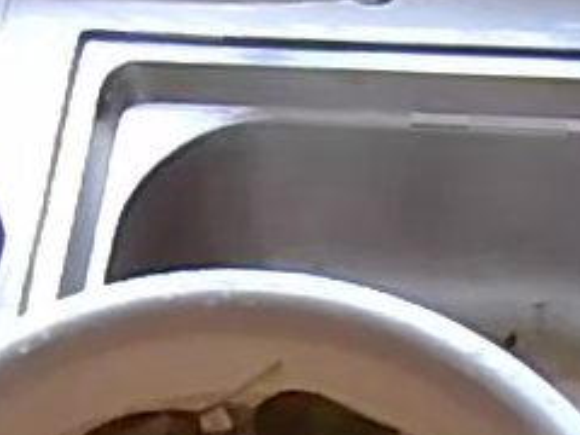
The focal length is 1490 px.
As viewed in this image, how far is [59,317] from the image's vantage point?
57.9 cm

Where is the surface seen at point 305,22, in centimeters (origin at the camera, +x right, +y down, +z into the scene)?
(0.9, -11.0, 84.1)

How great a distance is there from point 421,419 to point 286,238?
269mm

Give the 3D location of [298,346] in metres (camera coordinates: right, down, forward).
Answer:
(0.003, 0.052, 0.600)

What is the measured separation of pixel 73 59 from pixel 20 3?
0.056 m

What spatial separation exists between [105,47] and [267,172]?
114mm

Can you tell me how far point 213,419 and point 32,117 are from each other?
244mm

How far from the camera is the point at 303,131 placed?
32.69 inches

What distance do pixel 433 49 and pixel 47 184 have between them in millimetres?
229

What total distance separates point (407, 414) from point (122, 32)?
1.092ft

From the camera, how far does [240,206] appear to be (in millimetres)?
844

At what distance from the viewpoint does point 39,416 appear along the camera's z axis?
59.2 centimetres

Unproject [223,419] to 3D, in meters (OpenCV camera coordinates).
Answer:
(-0.028, 0.085, 0.629)

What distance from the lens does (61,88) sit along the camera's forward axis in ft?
2.663

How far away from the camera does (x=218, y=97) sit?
2.744ft

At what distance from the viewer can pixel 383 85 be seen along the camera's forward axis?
2.741 feet

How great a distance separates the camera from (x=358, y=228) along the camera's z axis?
853 millimetres

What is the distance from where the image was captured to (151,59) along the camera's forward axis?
82.4 centimetres
